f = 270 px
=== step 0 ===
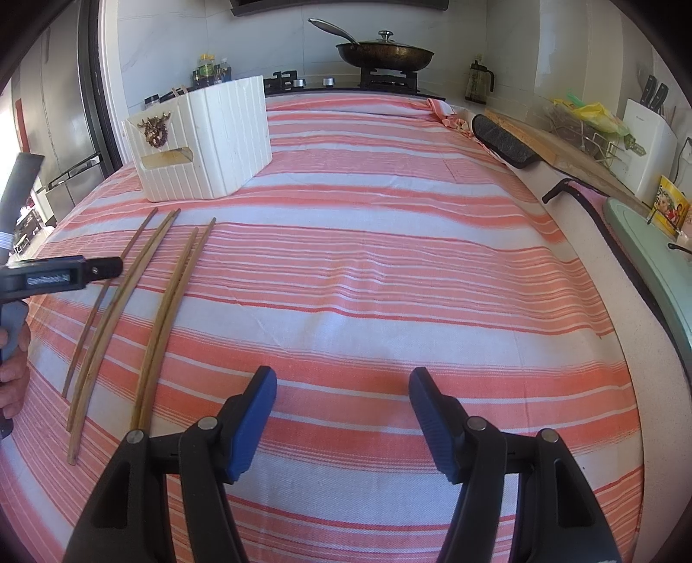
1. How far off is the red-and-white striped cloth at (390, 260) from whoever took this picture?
~18.1 cm.
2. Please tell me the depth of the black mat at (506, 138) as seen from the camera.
~29.1 cm.
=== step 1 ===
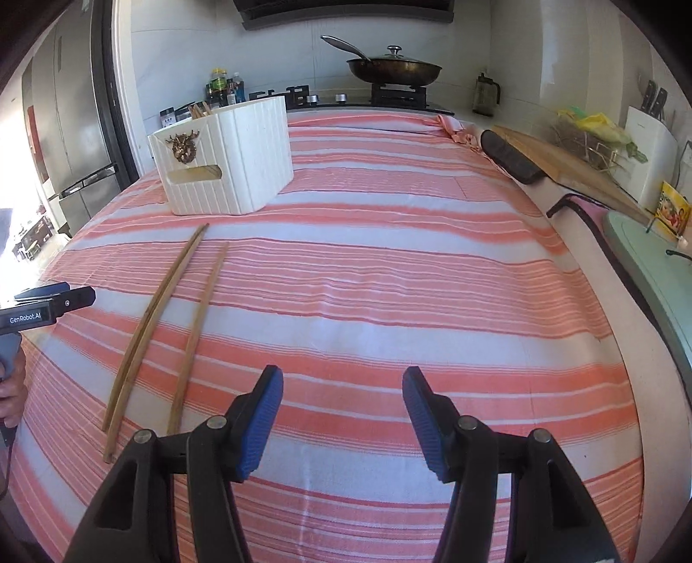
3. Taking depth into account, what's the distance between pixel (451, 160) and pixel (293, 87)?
~72.0 cm.
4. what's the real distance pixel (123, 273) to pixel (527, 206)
~51.3 cm.
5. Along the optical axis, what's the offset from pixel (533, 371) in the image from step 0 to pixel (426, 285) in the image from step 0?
~4.4 cm.
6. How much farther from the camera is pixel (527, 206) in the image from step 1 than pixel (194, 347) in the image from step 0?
14.5 cm.
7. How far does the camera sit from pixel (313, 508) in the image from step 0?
~8.6 cm.
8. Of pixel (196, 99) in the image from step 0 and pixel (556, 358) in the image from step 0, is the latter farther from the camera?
No.
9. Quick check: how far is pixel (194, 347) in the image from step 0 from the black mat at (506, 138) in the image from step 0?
~45.9 cm.
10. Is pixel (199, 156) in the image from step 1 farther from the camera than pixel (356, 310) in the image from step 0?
Yes.
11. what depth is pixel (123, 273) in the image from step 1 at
~22.5 cm.
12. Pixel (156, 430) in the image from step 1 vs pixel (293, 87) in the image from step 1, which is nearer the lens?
Pixel (156, 430) in the image from step 1.
